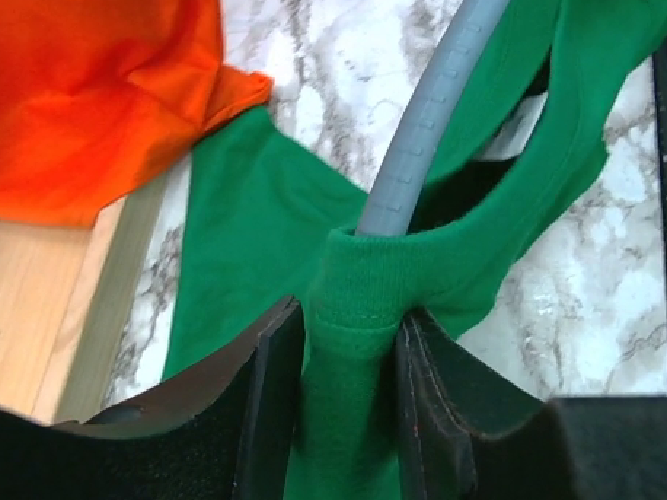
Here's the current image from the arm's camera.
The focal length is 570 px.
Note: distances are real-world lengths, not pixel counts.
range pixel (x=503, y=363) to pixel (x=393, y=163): 31cm
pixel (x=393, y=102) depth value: 49cm
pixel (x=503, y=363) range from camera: 40cm
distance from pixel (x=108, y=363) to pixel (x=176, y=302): 6cm
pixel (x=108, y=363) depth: 42cm
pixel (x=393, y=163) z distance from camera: 12cm
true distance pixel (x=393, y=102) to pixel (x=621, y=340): 26cm
